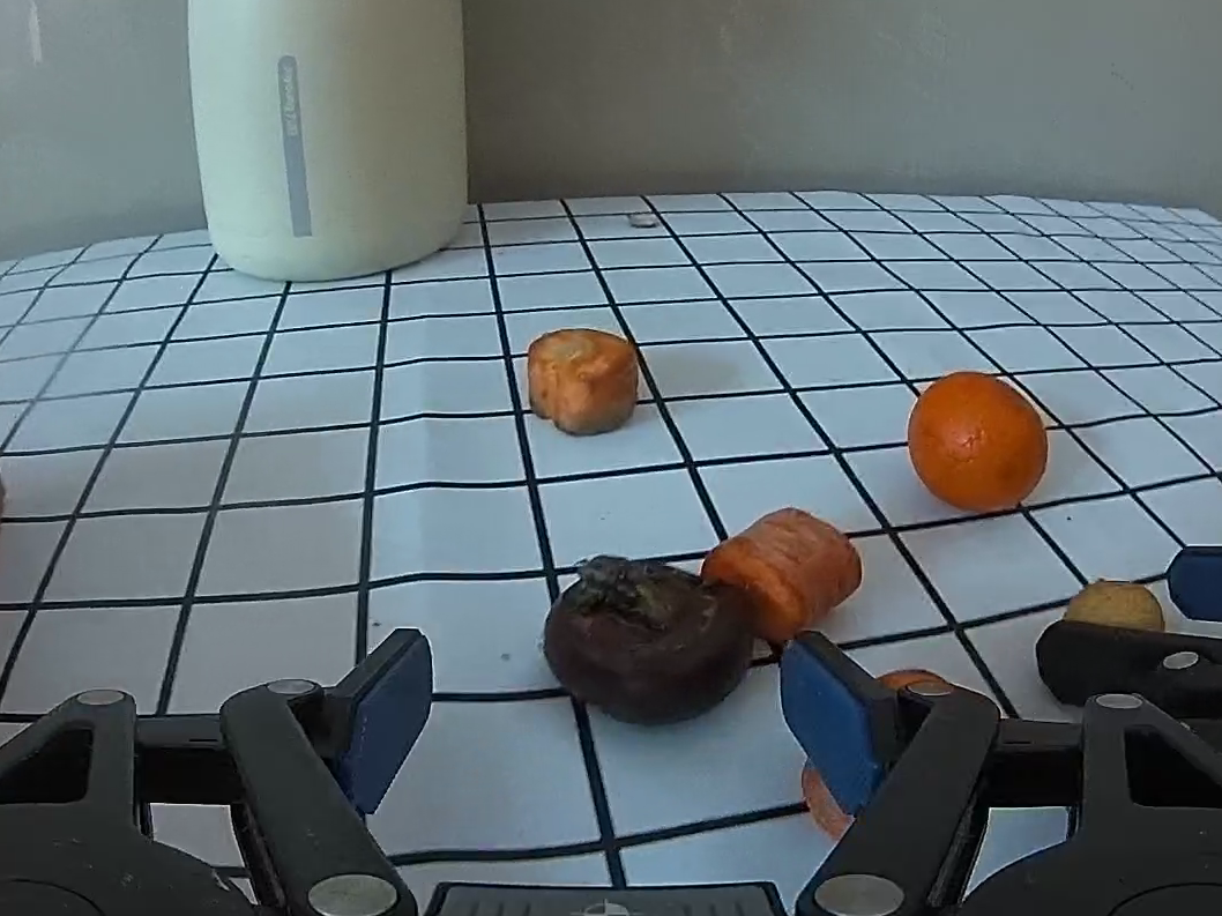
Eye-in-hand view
> Relative to the photo, should the orange @ column 976, row 431 be pushed down or up so it arrives at the dark round fruit @ column 642, row 640?
down
> Toward the dark round fruit @ column 642, row 640: must the orange @ column 976, row 431 shift left or right in the frame?
left
> Quick check: is the dark round fruit @ column 642, row 640 narrow enough for fingers that open to 100 millimetres?
Yes
